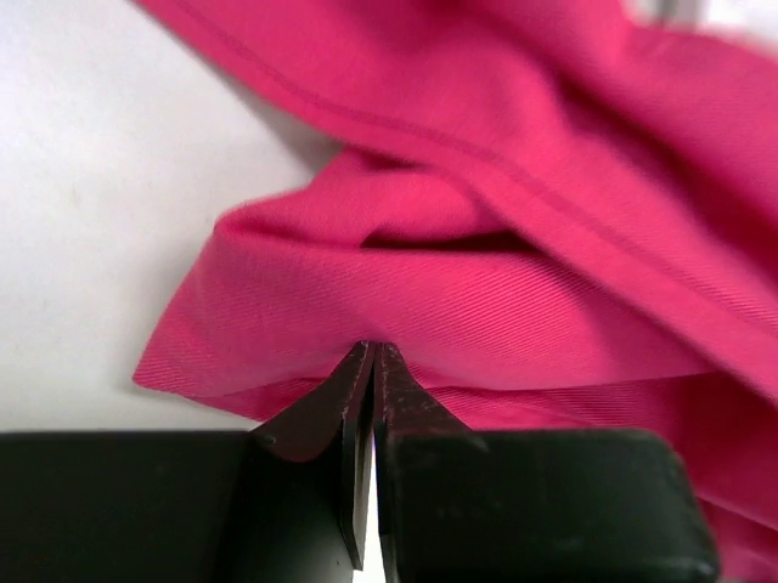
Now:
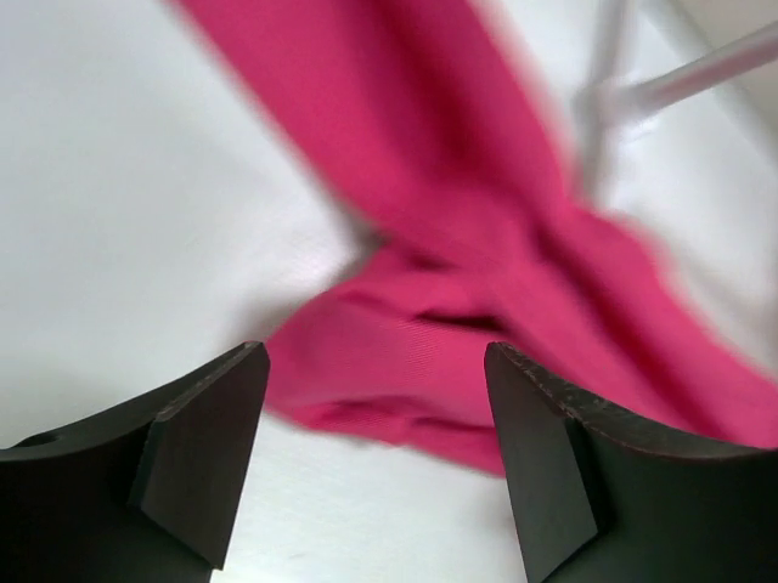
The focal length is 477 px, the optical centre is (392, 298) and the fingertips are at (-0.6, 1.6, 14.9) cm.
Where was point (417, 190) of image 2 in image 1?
[385, 67]
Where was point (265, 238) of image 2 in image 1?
[179, 170]
